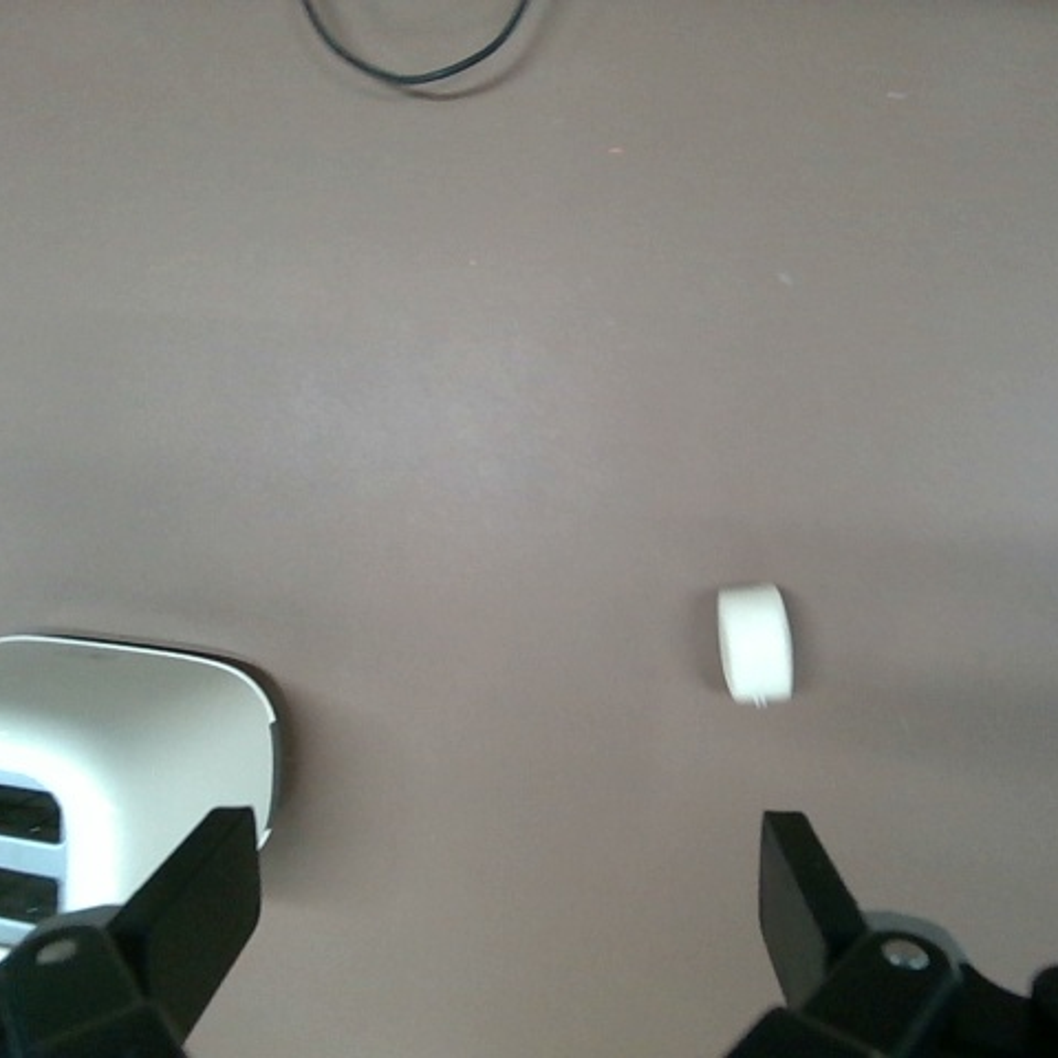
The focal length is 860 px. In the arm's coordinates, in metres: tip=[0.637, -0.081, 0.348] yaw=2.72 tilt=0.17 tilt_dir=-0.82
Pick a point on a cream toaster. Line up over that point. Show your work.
Cream toaster: pixel (51, 752)
Where the gripper would land: (639, 629)
Error right in the picture ≈ -0.264 m
Error up in the picture ≈ -0.039 m
Picture right, in the arm's axes = (cos(yaw), sin(yaw)) = (cos(2.72), sin(2.72)) = (-0.912, 0.409)
Picture up, in the arm's axes = (-sin(yaw), cos(yaw)) = (-0.409, -0.912)
Move = error right × picture right + error up × picture up = -0.264 × (-0.912, 0.409) + (-0.039) × (-0.409, -0.912) = (0.257, -0.072) m
Target = tip + move = (0.637, -0.081) + (0.257, -0.072) = (0.894, -0.153) m
Length of the move = √(0.257² + (-0.072)²) = 0.267 m
Already lined up (within 0.02 m)? 0.267 ≥ 0.02, so no
